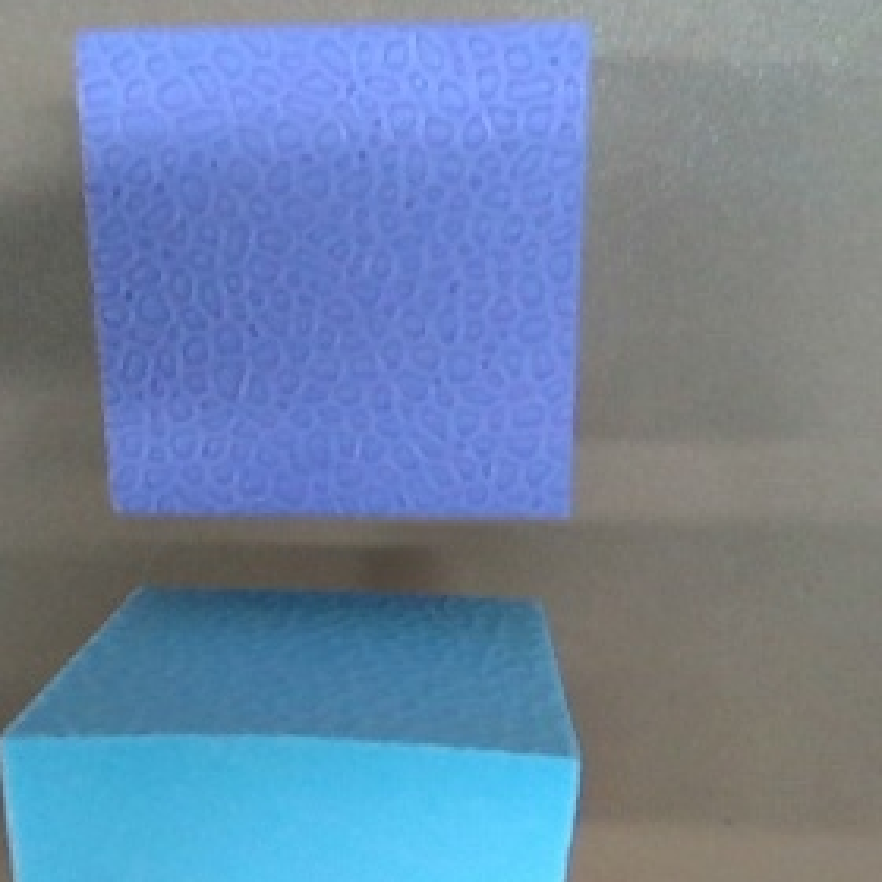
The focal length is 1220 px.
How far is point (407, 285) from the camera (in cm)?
14.2
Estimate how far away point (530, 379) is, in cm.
14.6
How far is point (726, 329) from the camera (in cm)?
20.5
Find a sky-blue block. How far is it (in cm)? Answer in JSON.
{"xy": [291, 804], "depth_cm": 12.7}
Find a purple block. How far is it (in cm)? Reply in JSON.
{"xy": [332, 206], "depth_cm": 14.0}
